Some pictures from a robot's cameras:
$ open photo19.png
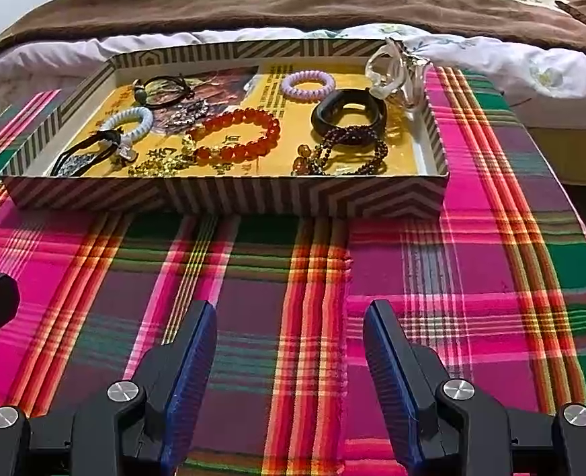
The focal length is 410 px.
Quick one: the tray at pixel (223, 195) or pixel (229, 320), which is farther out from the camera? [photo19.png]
The tray at pixel (223, 195) lies farther out.
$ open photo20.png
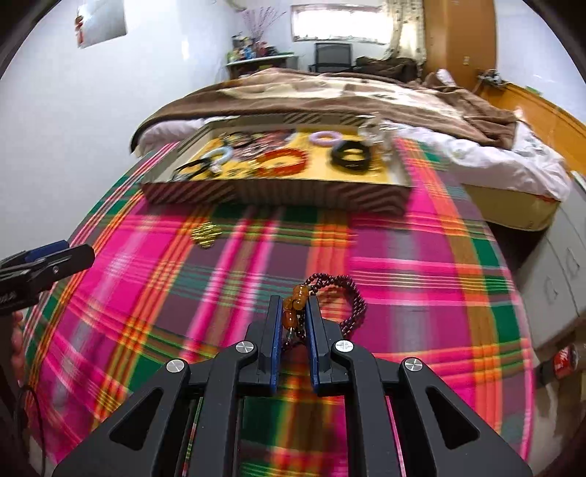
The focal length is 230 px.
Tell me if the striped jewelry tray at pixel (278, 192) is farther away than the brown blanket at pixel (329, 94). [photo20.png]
No.
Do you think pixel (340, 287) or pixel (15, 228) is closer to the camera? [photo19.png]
Pixel (340, 287).
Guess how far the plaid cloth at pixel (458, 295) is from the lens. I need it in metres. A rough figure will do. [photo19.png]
I'd say 0.21 metres.
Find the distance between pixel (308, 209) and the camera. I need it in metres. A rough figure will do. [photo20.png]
It's roughly 0.22 metres from the lens.
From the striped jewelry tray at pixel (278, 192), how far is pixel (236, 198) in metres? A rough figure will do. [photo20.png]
About 0.05 metres apart.
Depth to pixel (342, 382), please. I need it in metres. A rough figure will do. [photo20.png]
Maybe 0.06 metres.
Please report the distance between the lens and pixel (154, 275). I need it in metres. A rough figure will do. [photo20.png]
It's 0.18 metres away.
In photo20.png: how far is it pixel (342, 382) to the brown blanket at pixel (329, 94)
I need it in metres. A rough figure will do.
Close to 1.02 metres.
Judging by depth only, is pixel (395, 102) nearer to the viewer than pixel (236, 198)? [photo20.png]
No.
